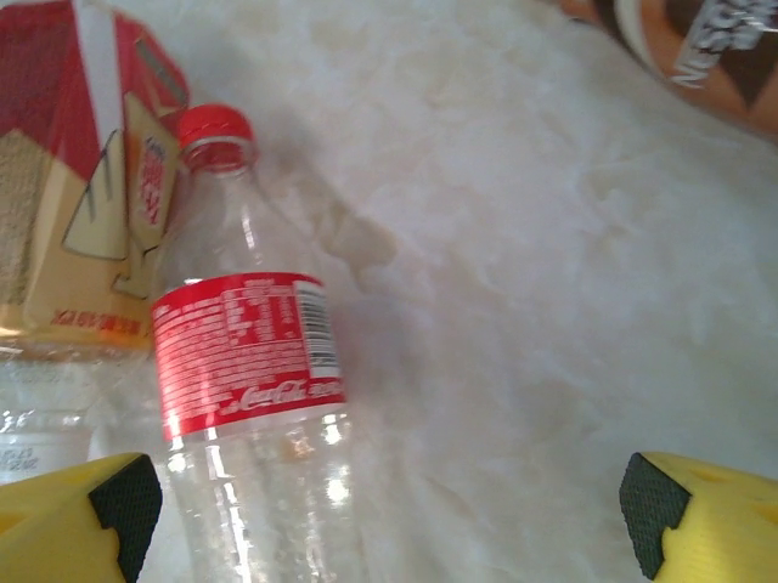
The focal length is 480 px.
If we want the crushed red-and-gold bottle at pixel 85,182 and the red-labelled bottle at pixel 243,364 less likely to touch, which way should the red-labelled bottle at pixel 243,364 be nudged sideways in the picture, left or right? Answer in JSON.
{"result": "right"}
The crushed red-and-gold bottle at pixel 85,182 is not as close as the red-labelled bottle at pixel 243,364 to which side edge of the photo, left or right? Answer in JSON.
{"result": "right"}
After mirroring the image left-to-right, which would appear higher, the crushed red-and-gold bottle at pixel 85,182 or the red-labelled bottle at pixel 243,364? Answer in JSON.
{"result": "the crushed red-and-gold bottle"}
